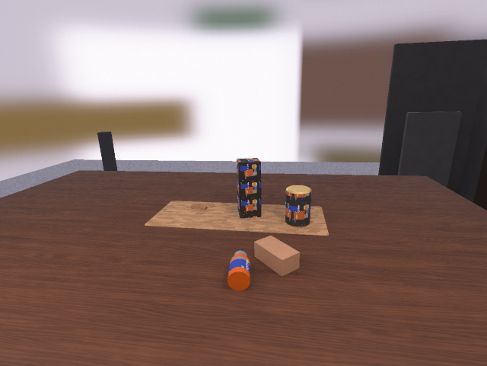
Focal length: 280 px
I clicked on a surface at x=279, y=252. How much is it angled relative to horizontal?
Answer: 1 deg.
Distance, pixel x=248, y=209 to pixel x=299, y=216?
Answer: 17 centimetres.
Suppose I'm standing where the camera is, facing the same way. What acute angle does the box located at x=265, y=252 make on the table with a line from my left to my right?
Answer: 56 deg.
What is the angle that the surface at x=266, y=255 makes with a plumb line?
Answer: 1 deg.
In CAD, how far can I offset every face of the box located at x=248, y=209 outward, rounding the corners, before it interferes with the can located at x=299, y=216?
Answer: 8 centimetres.
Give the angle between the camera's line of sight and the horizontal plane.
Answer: 17 deg.
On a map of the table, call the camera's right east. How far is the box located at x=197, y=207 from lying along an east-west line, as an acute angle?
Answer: 22 deg.
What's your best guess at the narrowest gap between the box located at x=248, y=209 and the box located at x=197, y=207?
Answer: 11 centimetres.
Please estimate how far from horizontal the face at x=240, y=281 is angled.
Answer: 90 deg.
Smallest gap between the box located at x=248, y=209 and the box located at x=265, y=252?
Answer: 20 centimetres.
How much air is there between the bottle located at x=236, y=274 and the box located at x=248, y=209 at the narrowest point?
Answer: 25 centimetres.
